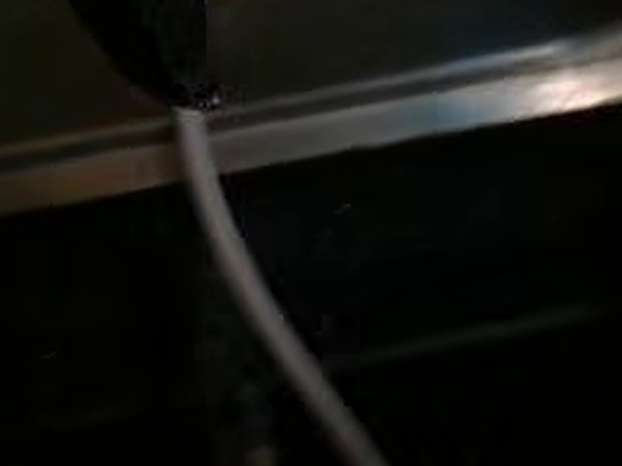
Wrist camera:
A string stretched from the point at x=440, y=229 to the white hose seen at x=315, y=392 would measure 0.138 m.
Seen from the camera, the point at x=440, y=229 lies further off than the white hose seen at x=315, y=392 by about 0.104 m.
Relative to the camera, the point at x=380, y=58 sits at a depth of 0.413 m.
The point at x=248, y=349 is at a depth of 0.390 m.
The distance between the camera and the point at x=301, y=193 comes out to 0.440 m.
Judging by eye, the point at x=380, y=15 is 0.421 m from the camera.
The direct distance between the point at x=32, y=166 and the point at x=380, y=58 works out to 0.155 m.
From the lens, the point at x=32, y=166 is about 0.401 m away.
